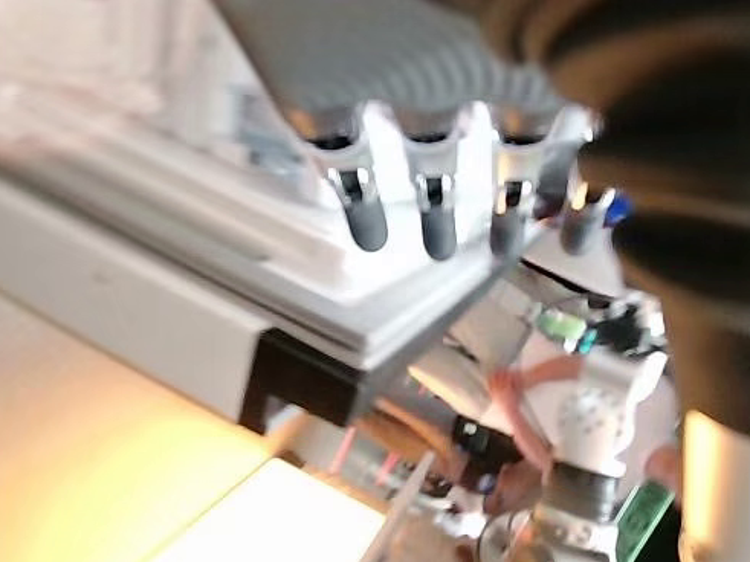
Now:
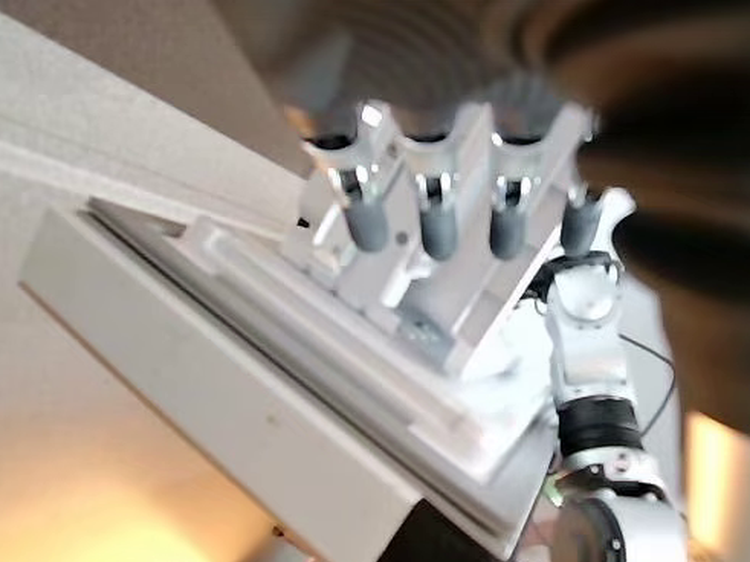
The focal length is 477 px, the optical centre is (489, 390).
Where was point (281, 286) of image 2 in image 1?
[98, 131]
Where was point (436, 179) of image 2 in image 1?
on the gripper
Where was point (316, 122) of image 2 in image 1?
on the gripper
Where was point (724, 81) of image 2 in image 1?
on the gripper
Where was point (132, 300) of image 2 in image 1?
out of view
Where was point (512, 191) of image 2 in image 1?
on the gripper
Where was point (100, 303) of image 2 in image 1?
out of view
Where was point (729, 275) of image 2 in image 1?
on the gripper
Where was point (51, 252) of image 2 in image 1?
out of view
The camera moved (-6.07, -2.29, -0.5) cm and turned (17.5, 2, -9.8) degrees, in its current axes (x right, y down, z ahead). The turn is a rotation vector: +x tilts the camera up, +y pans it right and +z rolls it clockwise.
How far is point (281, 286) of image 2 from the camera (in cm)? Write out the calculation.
Same point in image 1: (98, 131)
Lens distortion: small
Without the rotation = (98, 131) rotated by (-17.5, -2, 9.8) degrees = (154, 237)
Shift in x = 154 − 281 = -127 px
Pixels from centre = 154 − 489 = -335 px
Depth = (focal length × move right − pixels from centre × move ahead) ÷ shift = (477 × (-6.07) − (-335) × (-0.5)) ÷ (-127) = (-2895.39 − 167.5) ÷ (-127) = -3062.89 ÷ (-127) = 24.1 cm
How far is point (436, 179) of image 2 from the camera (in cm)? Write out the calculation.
Same point in image 1: it moves with the camera, so can't triangulate
Depth by eye ≈ 14.3 cm
